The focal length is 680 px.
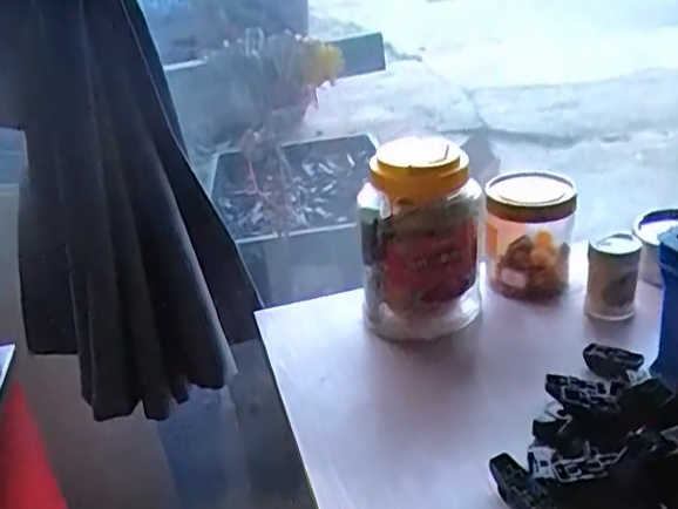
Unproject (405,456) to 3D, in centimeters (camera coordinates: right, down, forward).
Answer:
(5.1, 15.5, 52.3)

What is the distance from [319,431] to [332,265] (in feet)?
2.506

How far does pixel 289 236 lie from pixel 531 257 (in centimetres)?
61.1

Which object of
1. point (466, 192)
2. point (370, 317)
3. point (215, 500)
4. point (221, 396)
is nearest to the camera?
point (466, 192)

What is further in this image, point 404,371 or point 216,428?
point 216,428

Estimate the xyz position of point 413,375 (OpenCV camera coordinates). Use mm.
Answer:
(67, 109, 615)

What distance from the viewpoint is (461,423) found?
558 mm

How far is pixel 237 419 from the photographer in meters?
1.115

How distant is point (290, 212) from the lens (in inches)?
51.81

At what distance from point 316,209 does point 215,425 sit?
50.9 cm

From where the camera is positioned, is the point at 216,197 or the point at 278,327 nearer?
the point at 278,327

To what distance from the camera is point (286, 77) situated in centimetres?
117.1

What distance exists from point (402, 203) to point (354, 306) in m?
0.153

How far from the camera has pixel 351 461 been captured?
51.0cm

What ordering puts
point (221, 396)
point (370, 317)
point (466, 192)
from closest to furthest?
point (466, 192) < point (370, 317) < point (221, 396)

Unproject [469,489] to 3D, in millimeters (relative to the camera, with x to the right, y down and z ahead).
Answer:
(92, 166, 483)

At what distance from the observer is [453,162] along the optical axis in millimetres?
592

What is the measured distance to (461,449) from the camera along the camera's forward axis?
52.6 centimetres

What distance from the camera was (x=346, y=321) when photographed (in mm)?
685

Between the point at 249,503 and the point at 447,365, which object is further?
the point at 249,503

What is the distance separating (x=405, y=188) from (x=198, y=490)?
80.5cm

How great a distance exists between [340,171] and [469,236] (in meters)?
1.230

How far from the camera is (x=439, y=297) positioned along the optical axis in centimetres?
64.1
